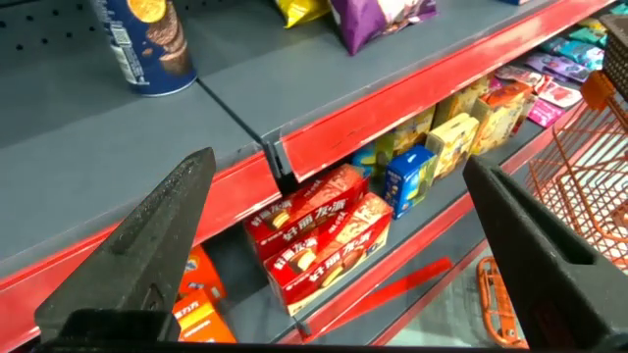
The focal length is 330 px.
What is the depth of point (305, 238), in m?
0.542
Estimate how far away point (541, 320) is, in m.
0.083
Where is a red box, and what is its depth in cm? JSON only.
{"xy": [330, 250], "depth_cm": 52.5}
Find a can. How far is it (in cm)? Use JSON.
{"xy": [140, 21], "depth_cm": 25.6}
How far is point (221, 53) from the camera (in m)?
0.357
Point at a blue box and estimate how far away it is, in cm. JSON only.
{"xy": [410, 167], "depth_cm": 61.5}
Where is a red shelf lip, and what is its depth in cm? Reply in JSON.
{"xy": [321, 142], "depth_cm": 27.8}
